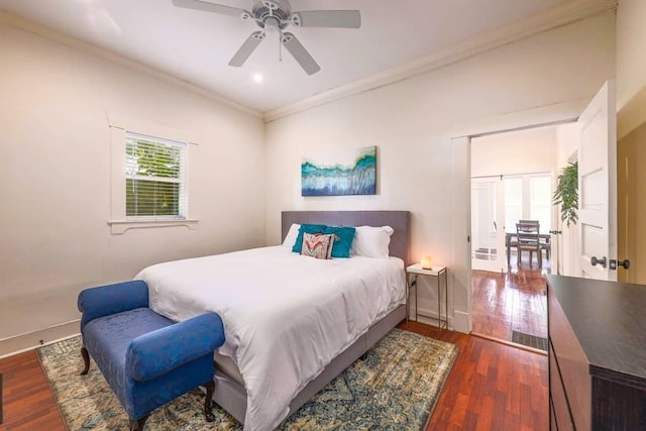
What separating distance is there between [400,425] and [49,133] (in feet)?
12.2

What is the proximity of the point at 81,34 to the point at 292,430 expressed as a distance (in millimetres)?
3765

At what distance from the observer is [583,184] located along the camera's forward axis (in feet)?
6.84

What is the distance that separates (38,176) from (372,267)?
3180mm

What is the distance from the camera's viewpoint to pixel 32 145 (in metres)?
2.43

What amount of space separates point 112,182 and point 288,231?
221 cm

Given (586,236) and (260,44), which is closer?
(586,236)

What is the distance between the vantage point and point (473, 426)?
156cm

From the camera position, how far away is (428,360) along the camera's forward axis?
7.24ft

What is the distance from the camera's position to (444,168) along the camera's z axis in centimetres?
286

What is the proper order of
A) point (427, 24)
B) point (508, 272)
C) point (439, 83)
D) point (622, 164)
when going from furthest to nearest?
1. point (508, 272)
2. point (439, 83)
3. point (427, 24)
4. point (622, 164)

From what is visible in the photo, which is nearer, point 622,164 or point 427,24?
point 622,164

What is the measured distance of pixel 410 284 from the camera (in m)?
3.04

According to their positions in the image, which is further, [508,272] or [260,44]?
[508,272]

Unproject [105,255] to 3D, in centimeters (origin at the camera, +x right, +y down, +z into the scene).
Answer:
(-231, 43, 284)

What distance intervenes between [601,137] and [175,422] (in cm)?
316

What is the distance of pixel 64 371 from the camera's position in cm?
206

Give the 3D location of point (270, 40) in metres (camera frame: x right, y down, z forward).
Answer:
(-0.52, -1.70, 2.61)

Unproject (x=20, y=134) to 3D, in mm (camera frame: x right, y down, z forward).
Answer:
(-2682, -716, 2373)

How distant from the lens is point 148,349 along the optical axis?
4.20 feet

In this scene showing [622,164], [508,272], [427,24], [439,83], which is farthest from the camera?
[508,272]

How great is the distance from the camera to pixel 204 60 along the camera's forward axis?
9.63 ft

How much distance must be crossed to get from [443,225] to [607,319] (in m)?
2.22
